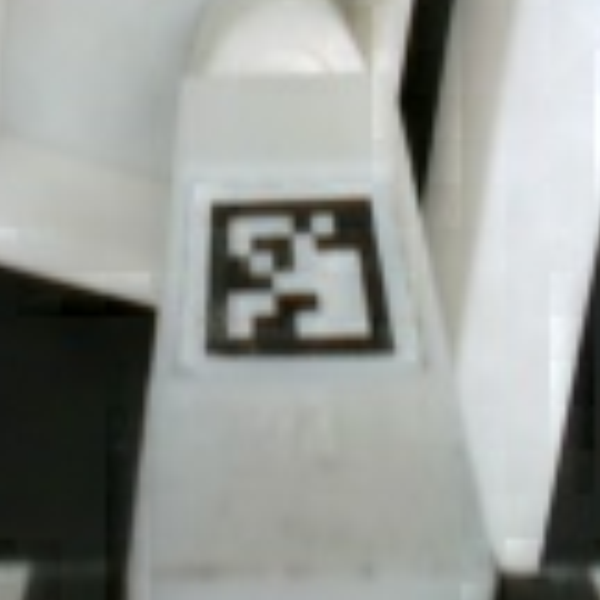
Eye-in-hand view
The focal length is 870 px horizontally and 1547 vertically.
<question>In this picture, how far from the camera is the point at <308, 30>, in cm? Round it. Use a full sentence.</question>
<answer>Looking through the camera, the point at <308, 30> is about 14 centimeters away.</answer>
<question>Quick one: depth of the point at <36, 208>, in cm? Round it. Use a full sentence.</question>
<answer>Measured from the camera, the point at <36, 208> is 15 centimeters away.</answer>
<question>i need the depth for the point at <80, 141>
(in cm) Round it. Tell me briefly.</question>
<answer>The depth of the point at <80, 141> is 16 centimeters.</answer>
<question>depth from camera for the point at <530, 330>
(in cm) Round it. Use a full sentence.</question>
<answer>From the viewpoint of this photo, the point at <530, 330> is 15 centimeters away.</answer>
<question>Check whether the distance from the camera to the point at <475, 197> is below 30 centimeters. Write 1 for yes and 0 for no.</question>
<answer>1</answer>
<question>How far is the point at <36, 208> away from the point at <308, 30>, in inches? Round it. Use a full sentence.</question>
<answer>Measured point to point, the point at <36, 208> and the point at <308, 30> are 2 inches apart.</answer>
